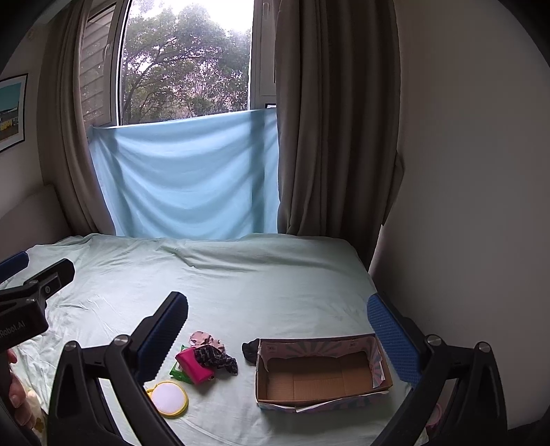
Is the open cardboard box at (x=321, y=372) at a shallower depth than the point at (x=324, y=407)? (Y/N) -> N
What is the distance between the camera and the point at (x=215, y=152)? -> 40.3 in
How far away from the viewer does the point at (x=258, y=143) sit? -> 40.0 in
